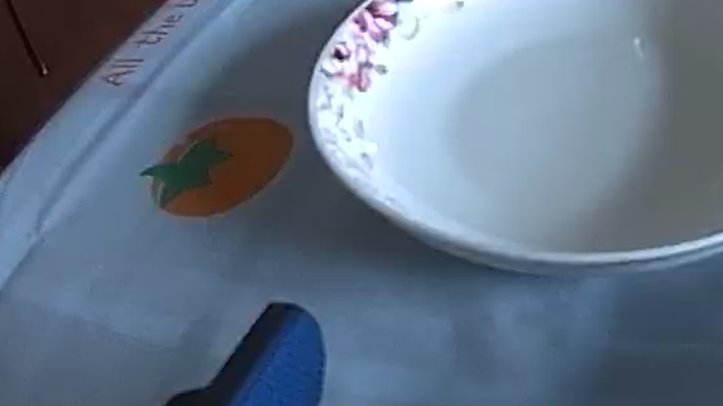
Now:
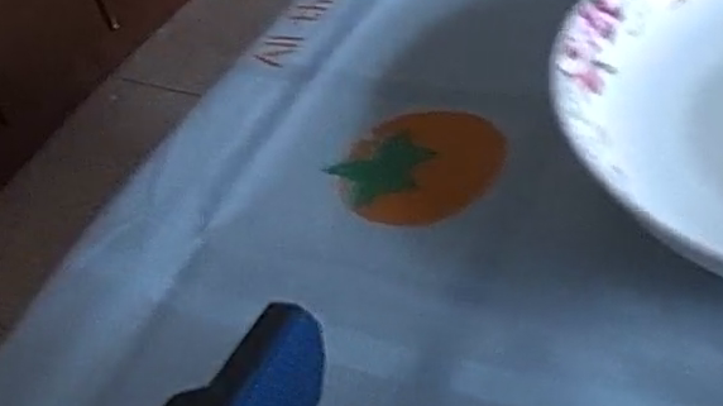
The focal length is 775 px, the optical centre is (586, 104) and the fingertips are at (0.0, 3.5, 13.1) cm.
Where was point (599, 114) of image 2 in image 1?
[359, 109]
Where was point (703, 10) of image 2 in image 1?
[482, 13]
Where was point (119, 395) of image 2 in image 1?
out of view
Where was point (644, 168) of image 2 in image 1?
[394, 157]
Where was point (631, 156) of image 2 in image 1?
[384, 146]
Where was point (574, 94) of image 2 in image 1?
[333, 91]
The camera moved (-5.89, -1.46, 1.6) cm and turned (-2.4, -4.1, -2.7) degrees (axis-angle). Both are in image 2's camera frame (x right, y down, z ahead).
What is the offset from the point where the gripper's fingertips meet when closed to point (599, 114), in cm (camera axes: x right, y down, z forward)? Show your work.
Match in image 1: (359, 109)
Lens distortion: small
With the camera's turn undone = (359, 109) rotated by (2.4, 4.1, 2.7) degrees = (419, 67)
Shift in x = 419 - 599 = -180 px
Pixels from centre = 419 - 586 = -167 px
Depth = (focal length × move right - pixels from centre × move ahead) / shift = (775 × (-5.89) - (-167) × 1.6) / (-180) = (-4564.75 - (-267.2)) / (-180) = -4297.55 / (-180) = 23.9 cm
Right of the camera = (x - centre x) × depth / focal length = (599 - 586) × 23.9 / 775 = 0.4 cm
Down from the camera = (y - centre y) × depth / focal length = (114 - 104) × 23.9 / 775 = 0.3 cm
Offset = (right, down, depth) - fingertips = (0.4, 0.3, 23.9) - (0.0, 3.5, 13.1) = (0.4, -3.2, 10.8) cm
Would the fingertips close on that exact spot? no
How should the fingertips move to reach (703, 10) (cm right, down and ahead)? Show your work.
Match in image 1: (482, 13)
Lens distortion: small
With the camera's turn undone = (482, 13) rotated by (2.4, 4.1, 2.7) degrees = (543, -23)
Shift in x = 543 - 703 = -160 px
Pixels from centre = 543 - 586 = -43 px
Depth = (focal length × move right - pixels from centre × move ahead) / shift = (775 × (-5.89) - (-43) × 1.6) / (-160) = (-4564.75 - (-68.8)) / (-160) = -4495.95 / (-160) = 28.1 cm
Right of the camera = (x - centre x) × depth / focal length = (703 - 586) × 28.1 / 775 = 4.2 cm
Down from the camera = (y - centre y) × depth / focal length = (10 - 104) × 28.1 / 775 = -3.4 cm
Offset = (right, down, depth) - fingertips = (4.2, -3.4, 28.1) - (0.0, 3.5, 13.1) = (4.2, -6.9, 15.0) cm
Would the fingertips close on that exact spot? no
